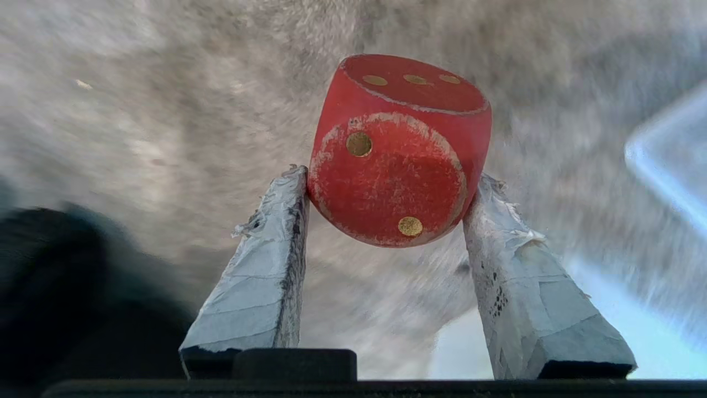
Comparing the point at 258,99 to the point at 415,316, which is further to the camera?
the point at 415,316

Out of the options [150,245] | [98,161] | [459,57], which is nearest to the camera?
[459,57]

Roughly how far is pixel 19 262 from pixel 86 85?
0.567 ft

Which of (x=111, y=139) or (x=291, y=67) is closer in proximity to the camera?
(x=291, y=67)

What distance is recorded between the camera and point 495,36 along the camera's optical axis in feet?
0.66

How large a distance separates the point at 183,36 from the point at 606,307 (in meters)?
0.39

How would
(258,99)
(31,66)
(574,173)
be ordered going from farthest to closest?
(31,66) → (258,99) → (574,173)

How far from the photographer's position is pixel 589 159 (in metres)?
0.23

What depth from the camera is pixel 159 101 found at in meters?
0.28

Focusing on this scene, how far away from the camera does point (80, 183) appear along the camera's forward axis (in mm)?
365

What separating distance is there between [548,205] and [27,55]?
42.2 centimetres

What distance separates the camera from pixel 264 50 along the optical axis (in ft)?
0.78

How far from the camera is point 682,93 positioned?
0.20 m

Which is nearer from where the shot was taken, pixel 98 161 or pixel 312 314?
pixel 98 161

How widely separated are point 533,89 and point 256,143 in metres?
0.20

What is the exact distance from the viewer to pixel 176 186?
1.093 feet

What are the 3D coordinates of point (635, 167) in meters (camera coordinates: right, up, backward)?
(0.179, 0.023, -0.224)

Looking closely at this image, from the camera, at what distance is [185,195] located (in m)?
0.34

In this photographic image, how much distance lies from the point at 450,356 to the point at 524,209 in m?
0.15

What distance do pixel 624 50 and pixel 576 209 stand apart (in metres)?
0.11

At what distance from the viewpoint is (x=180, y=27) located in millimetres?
243

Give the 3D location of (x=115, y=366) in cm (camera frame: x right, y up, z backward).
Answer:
(-24.1, -16.3, -35.8)

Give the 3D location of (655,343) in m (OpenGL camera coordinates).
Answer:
(0.256, -0.118, -0.301)
